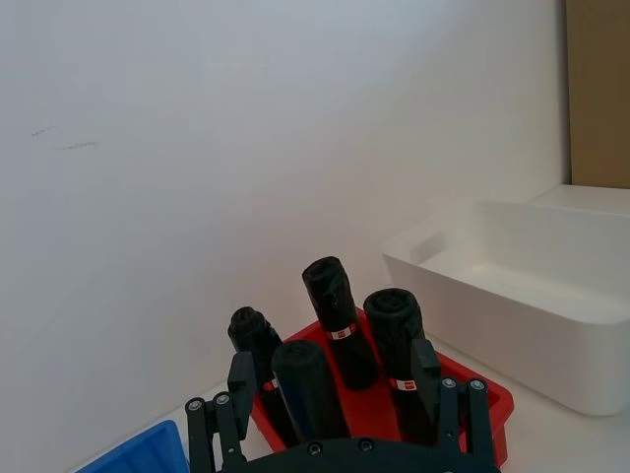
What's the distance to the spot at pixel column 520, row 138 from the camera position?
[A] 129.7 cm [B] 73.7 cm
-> [B]
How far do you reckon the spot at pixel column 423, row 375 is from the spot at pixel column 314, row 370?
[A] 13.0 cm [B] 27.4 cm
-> [A]
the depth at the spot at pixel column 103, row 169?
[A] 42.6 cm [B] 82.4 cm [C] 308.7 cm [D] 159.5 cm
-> [A]
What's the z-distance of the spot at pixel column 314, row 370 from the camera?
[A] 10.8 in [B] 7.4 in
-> [A]
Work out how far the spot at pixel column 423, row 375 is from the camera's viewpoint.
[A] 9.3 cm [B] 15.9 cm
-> [B]
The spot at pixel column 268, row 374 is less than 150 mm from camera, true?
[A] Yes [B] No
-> [B]
